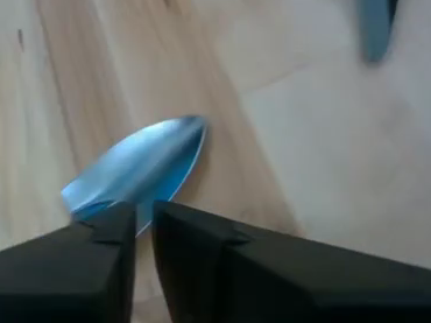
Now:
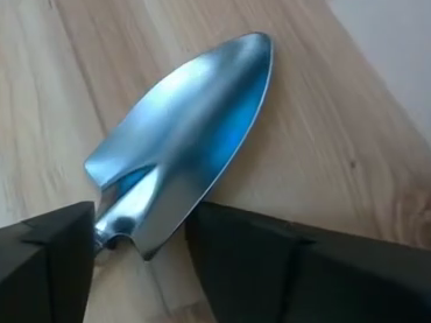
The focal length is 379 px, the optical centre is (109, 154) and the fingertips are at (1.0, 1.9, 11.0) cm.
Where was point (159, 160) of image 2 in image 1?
[117, 198]
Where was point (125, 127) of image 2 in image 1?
[95, 169]
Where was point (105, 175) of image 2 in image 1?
[75, 203]
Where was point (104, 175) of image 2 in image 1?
[74, 203]
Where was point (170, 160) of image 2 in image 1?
[126, 199]
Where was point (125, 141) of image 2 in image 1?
[91, 180]
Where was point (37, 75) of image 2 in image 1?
[29, 116]
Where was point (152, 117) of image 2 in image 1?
[116, 164]
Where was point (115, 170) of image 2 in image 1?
[84, 201]
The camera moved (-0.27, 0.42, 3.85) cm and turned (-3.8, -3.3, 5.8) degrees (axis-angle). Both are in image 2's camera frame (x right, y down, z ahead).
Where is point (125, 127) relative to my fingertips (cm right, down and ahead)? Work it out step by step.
Same point in image 1: (95, 169)
Lens distortion: small
Without the rotation = (95, 169) rotated by (3.8, 3.3, -5.8) degrees = (117, 144)
Shift in y = 144 - 127 = 17 px
Pixels from centre = 144 - 154 = -10 px
Depth = (focal length × move down - pixels from centre × move ahead) / shift = (379 × 0.42 - (-10) × 3.85) / 17 = (159.18 - (-38.5)) / 17 = 197.68 / 17 = 11.6 cm
Right of the camera = (x - centre x) × depth / focal length = (125 - 109) × 11.6 / 379 = 0.5 cm
Down from the camera = (y - centre y) × depth / focal length = (127 - 154) × 11.6 / 379 = -0.8 cm
Offset = (right, down, depth) - fingertips = (0.5, -0.8, 11.6) - (1.0, 1.9, 11.0) = (-0.5, -2.7, 0.6) cm
Between the fingers? no
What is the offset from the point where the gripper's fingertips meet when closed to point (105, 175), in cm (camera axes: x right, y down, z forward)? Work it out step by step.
Same point in image 1: (75, 203)
Lens distortion: small
Without the rotation = (75, 203) rotated by (3.8, 3.3, -5.8) degrees = (101, 180)
Shift in y = 180 - 175 = 5 px, too small to triangulate
Depth by eye ≈ 11.4 cm
Right of the camera = (x - centre x) × depth / focal length = (105 - 109) × 11.4 / 379 = -0.1 cm
Down from the camera = (y - centre y) × depth / focal length = (175 - 154) × 11.4 / 379 = 0.6 cm
Offset = (right, down, depth) - fingertips = (-0.1, 0.6, 11.4) - (1.0, 1.9, 11.0) = (-1.1, -1.3, 0.4) cm
Between the fingers? maybe
